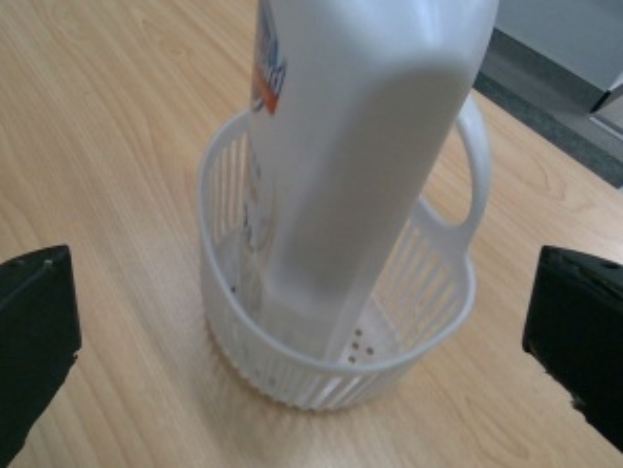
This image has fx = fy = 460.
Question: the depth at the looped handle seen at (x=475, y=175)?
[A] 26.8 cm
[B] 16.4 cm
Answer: B

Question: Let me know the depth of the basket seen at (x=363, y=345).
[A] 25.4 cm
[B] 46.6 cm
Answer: A

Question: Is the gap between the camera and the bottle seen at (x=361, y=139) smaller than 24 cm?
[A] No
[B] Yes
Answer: B

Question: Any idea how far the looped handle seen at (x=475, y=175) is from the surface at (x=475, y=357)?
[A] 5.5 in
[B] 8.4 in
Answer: A

